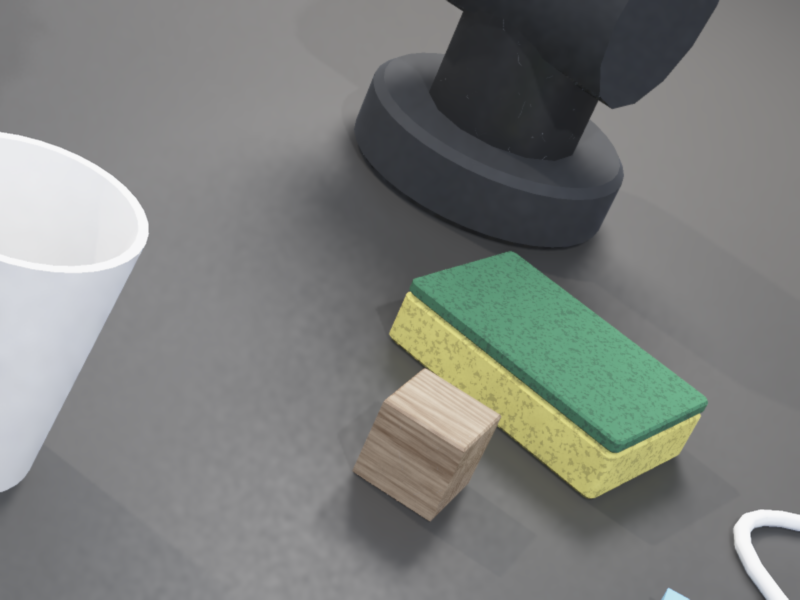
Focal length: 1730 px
Operator: Find the distance between the surface at (440, 37) and the camera. (in millimetres) No need to be exact. Leave out the unit.
Robot: 1009
Operator: Please determine whether the sponge at pixel (548, 371) is closer to the camera than the surface at (113, 239).
Robot: No
Operator: Give me the depth of the cube at pixel (426, 443). (in millimetres) No need to be exact. Leave out the unit.
Robot: 599
Operator: The surface at (115, 462) and the surface at (581, 374): which of them is farther from the lens?
Robot: surface at (581, 374)
Operator: The surface at (428, 277) closer than the surface at (96, 238)?
Robot: No
Operator: Give me the range from the camera to the surface at (564, 57). (in millimetres) No need to be exact. Leave out the unit.
Robot: 777
Operator: From the sponge at pixel (548, 371), how far is the cube at pixel (426, 443) (millimetres)? No need to be exact. Leave out the unit.
Robot: 87
